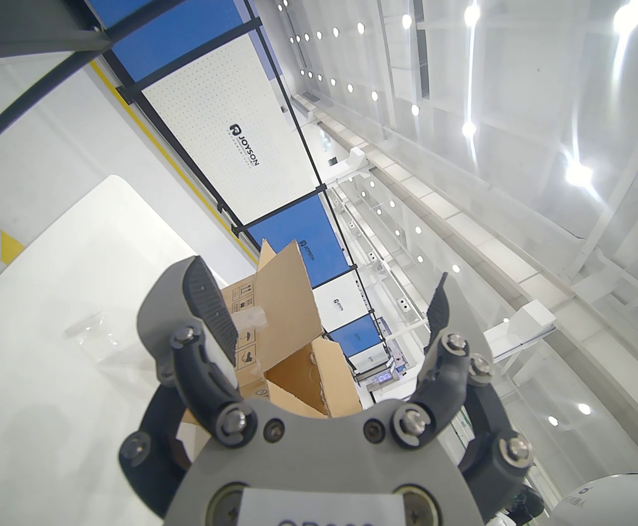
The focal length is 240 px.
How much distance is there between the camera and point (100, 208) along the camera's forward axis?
39.6 centimetres

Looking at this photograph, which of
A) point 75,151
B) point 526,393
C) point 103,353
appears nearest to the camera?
point 103,353

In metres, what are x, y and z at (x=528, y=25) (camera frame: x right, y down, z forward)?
(2.972, -3.487, 2.970)

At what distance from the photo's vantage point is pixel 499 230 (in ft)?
17.568

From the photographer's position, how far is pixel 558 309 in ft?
14.165

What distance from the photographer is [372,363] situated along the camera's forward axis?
586.3 centimetres

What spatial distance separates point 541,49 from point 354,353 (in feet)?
20.192

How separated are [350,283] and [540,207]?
3981 millimetres

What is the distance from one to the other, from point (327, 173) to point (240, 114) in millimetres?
6110

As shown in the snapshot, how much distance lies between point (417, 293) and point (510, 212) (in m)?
3.323

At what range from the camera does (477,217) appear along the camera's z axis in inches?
225.38

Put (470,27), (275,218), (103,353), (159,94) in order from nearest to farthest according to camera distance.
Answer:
(103,353) < (159,94) < (275,218) < (470,27)

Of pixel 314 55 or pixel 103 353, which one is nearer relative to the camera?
pixel 103 353

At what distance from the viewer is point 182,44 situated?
1.675m

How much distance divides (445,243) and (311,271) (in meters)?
4.408

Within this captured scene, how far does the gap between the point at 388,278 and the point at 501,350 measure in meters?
3.479

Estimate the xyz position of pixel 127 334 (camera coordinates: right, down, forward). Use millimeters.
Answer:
(-298, 109, 345)

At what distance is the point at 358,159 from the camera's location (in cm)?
786.7

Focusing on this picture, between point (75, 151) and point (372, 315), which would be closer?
point (75, 151)

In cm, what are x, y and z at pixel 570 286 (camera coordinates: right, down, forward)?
(480.0, 45.5, 433.3)

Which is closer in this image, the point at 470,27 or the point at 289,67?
the point at 470,27

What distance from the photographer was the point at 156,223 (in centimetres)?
52.8

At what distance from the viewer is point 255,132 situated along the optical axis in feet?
7.176
